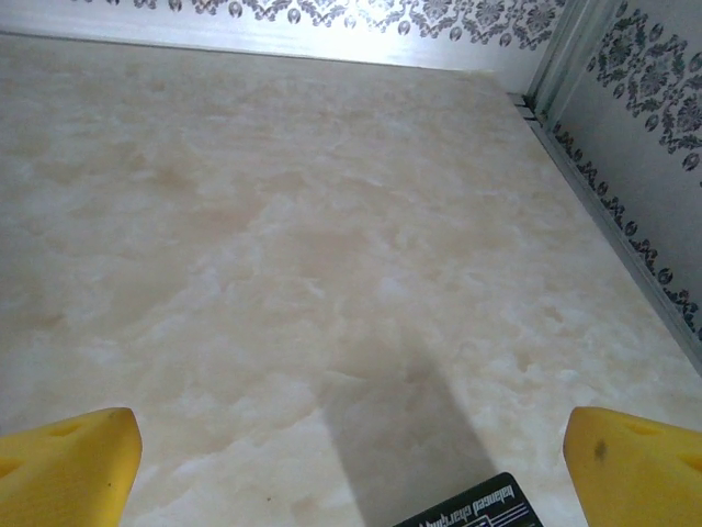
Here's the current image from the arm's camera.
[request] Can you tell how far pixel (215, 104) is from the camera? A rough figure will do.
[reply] 39 cm
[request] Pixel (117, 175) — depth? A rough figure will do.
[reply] 32 cm
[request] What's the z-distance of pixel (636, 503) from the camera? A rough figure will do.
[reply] 7 cm
